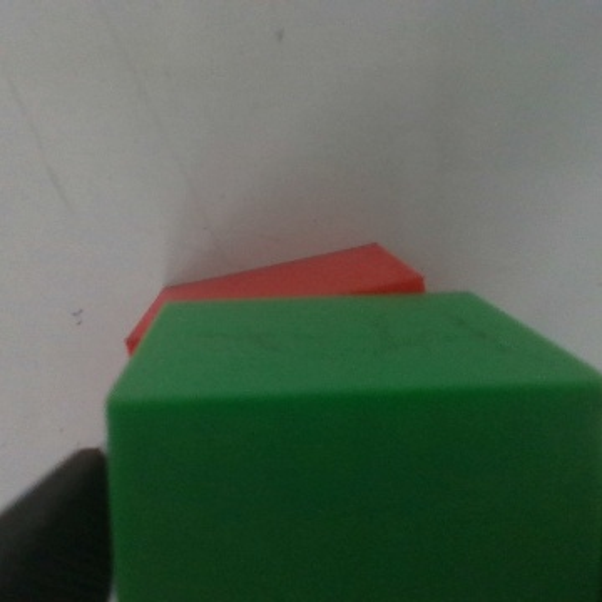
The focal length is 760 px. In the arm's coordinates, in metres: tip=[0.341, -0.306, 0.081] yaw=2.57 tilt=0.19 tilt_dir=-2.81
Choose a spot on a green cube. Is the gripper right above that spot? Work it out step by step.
Green cube: pixel (357, 452)
Going straight down, the gripper lands at: (332, 498)
Gap right in the image: about 0.000 m
Gap up in the image: about 0.019 m
Image right, in the arm's axes = (cos(yaw), sin(yaw)) = (cos(2.57), sin(2.57)) = (-0.841, 0.541)
Image up, in the arm's axes = (-sin(yaw), cos(yaw)) = (-0.541, -0.841)
Move = gap right * image right + gap up * image up = 0.000 * (-0.841, 0.541) + 0.019 * (-0.541, -0.841) = (-0.010, -0.016) m
New position = tip + move = (0.341, -0.306) + (-0.010, -0.016) = (0.331, -0.322) m
Length of the move = sqrt((-0.010)^2 + (-0.016)^2) = 0.019 m
Lined up (within 0.02 m)? 0.019 < 0.02, so yes
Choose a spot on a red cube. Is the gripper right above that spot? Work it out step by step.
Red cube: pixel (273, 280)
Going straight down, the gripper lands at: (332, 498)
Gap right in the image: about -0.005 m
Gap up in the image: about 0.026 m
Image right, in the arm's axes = (cos(yaw), sin(yaw)) = (cos(2.57), sin(2.57)) = (-0.841, 0.541)
Image up, in the arm's axes = (-sin(yaw), cos(yaw)) = (-0.541, -0.841)
Move = gap right * image right + gap up * image up = -0.005 * (-0.841, 0.541) + 0.026 * (-0.541, -0.841) = (-0.010, -0.025) m
New position = tip + move = (0.341, -0.306) + (-0.010, -0.025) = (0.331, -0.331) m
Length of the move = sqrt((-0.010)^2 + (-0.025)^2) = 0.027 m
Lined up (within 0.02 m)? 0.027 >= 0.02, so no
